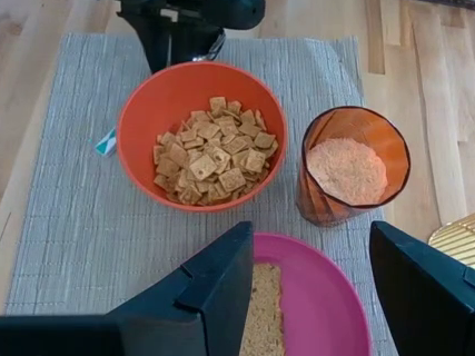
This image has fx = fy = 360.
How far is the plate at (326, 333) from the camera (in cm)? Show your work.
Real size ≈ 6.9 cm
Edges: (284, 314), (356, 295)
Size in the image = √((356 - 284)² + (314 - 295)²) = 74 px
Distance = focal length × real size / size in the image = 360 × 6.9 / 74 = 33.6 cm
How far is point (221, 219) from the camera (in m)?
0.366
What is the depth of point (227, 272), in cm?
7.2
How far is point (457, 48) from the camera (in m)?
0.499
